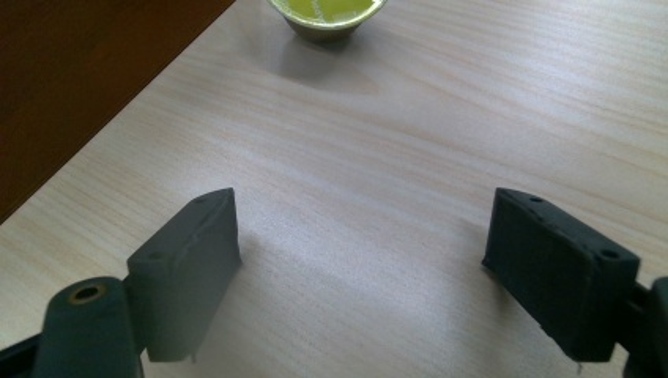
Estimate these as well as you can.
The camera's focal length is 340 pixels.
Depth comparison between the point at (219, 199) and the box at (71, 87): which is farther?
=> the box at (71, 87)
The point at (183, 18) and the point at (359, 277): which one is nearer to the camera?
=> the point at (359, 277)
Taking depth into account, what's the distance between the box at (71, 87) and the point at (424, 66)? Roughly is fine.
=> 13 cm
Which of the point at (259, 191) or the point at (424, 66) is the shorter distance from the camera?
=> the point at (259, 191)
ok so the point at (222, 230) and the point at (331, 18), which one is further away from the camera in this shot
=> the point at (331, 18)
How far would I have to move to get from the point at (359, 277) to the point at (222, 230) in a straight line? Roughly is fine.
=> 4 cm
